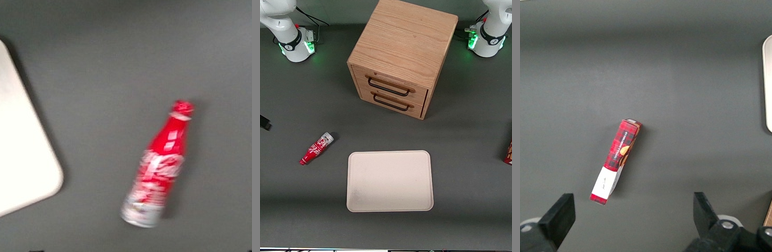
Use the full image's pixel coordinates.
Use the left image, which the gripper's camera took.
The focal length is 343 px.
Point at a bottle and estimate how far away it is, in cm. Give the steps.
Location: (158, 167)
Edge pixels: (135, 225), (187, 101)
Size in the image = √((187 - 135)² + (225 - 101)²) = 134 px
True size ≈ 18.9 cm
Distance from the camera = focal length · true size / size in the image = 343 · 18.9 / 134 = 48.4 cm
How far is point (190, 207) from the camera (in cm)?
52.3
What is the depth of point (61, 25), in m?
0.507
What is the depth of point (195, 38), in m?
0.491
